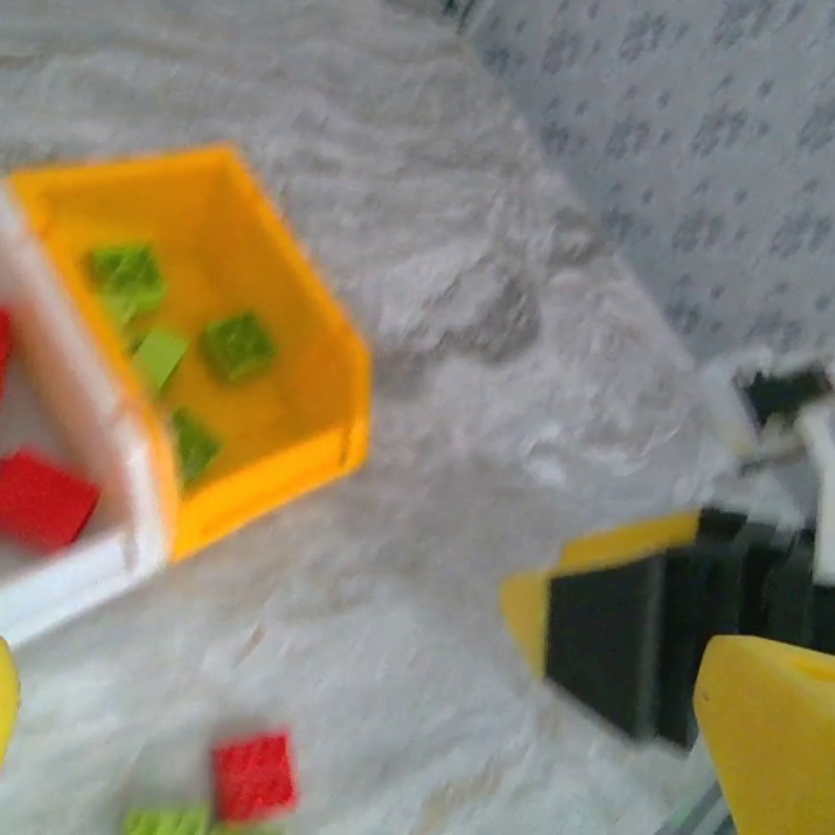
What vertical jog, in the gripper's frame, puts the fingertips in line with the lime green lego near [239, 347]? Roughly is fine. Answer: The gripper should go 56 millimetres down.
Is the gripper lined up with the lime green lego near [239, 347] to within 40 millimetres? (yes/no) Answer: no
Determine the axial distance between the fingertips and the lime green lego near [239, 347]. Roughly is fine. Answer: 289 millimetres from the fingertips.
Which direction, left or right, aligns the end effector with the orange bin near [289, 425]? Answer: My answer: left.
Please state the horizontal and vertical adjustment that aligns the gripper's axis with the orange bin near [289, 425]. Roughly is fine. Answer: Move the gripper 37 millimetres left and 100 millimetres down.
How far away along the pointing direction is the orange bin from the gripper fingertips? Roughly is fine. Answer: Roughly 281 millimetres ahead of the tips.
